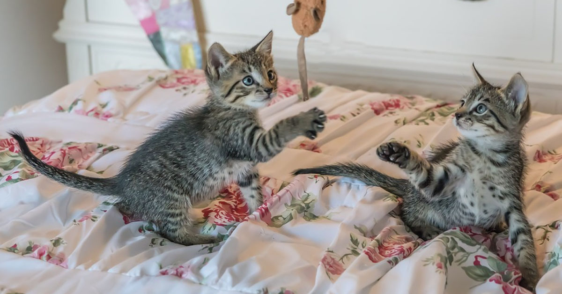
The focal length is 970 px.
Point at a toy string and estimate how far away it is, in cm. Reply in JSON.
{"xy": [302, 69], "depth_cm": 113.5}
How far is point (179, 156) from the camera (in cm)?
90.4
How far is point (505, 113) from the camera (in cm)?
83.2
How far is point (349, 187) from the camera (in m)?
0.932
